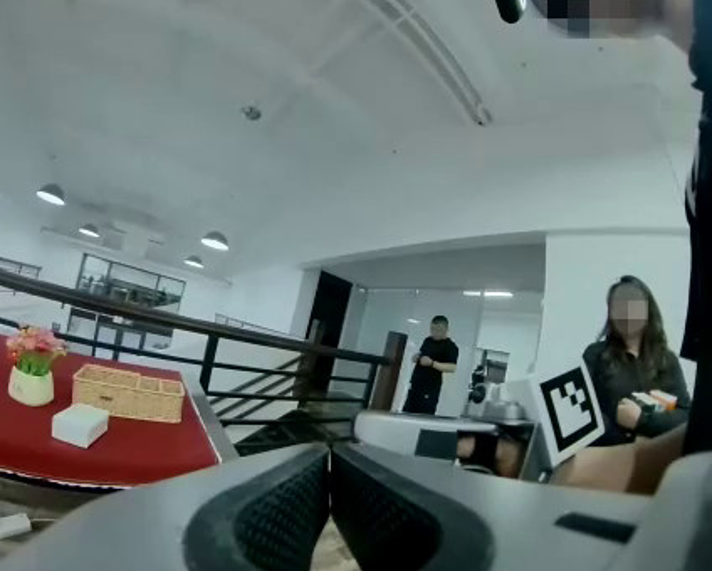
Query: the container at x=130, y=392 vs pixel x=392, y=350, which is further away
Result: pixel x=392, y=350
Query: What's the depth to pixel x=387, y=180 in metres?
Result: 3.18
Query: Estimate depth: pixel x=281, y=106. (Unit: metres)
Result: 2.90
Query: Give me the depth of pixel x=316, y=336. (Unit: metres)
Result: 3.58
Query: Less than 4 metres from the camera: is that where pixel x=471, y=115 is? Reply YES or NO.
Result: YES
